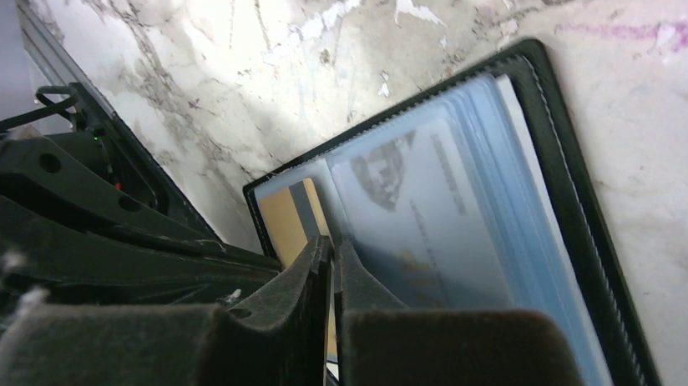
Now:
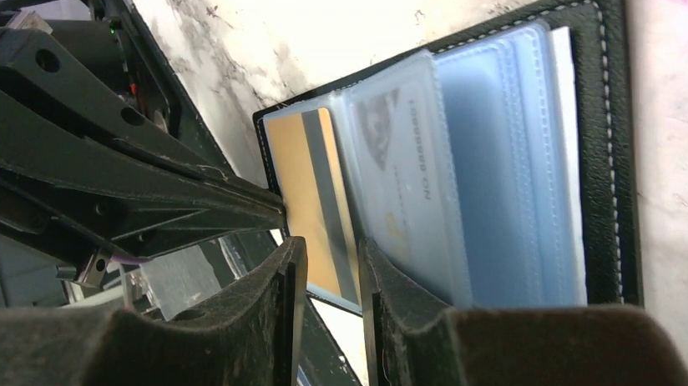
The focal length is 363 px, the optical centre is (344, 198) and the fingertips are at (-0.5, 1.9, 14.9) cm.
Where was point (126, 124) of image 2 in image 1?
[124, 211]
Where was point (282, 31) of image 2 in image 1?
[263, 109]
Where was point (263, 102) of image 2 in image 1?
[251, 176]
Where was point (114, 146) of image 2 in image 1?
[115, 235]
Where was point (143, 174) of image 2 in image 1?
[145, 259]
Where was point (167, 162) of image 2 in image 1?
[167, 243]
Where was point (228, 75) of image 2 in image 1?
[214, 157]
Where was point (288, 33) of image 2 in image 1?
[269, 110]
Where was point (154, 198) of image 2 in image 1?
[159, 280]
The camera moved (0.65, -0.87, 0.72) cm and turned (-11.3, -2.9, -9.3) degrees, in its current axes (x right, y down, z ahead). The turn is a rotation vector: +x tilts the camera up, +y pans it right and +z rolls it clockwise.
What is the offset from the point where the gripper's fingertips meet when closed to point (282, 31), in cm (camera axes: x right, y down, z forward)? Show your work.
Match in image 1: (263, 109)
Lens distortion: small
Without the rotation = (263, 109) rotated by (11.3, 2.9, 9.3) degrees = (299, 18)
Disparity in x = 299 - 282 = 17 px
Pixels from centre = 299 - 344 = -45 px
Depth = (focal length · move right - pixels from centre · move ahead) / disparity = (363 · 0.65 - (-45) · 0.72) / 17 = (235.95 - (-32.4)) / 17 = 268.35 / 17 = 15.8 cm
Right of the camera = (x - centre x) · depth / focal length = (282 - 344) · 15.8 / 363 = -2.7 cm
Down from the camera = (y - centre y) · depth / focal length = (31 - 198) · 15.8 / 363 = -7.3 cm
From the fingertips = (right, down, depth) - fingertips = (-2.7, -7.3, 15.8) - (-0.5, 1.9, 14.9) = (-2.2, -9.2, 0.9) cm
Between the fingers? no
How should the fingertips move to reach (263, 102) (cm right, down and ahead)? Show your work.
Match in image 1: (251, 176)
Lens distortion: small
Without the rotation = (251, 176) rotated by (11.3, 2.9, 9.3) degrees = (278, 89)
Disparity in x = 278 - 263 = 15 px
Pixels from centre = 278 - 344 = -66 px
Depth = (focal length · move right - pixels from centre · move ahead) / disparity = (363 · 0.65 - (-66) · 0.72) / 15 = (235.95 - (-47.52)) / 15 = 283.47 / 15 = 18.9 cm
Right of the camera = (x - centre x) · depth / focal length = (263 - 344) · 18.9 / 363 = -4.2 cm
Down from the camera = (y - centre y) · depth / focal length = (102 - 198) · 18.9 / 363 = -5.0 cm
From the fingertips = (right, down, depth) - fingertips = (-4.2, -5.0, 18.9) - (-0.5, 1.9, 14.9) = (-3.7, -6.9, 4.0) cm
Between the fingers? no
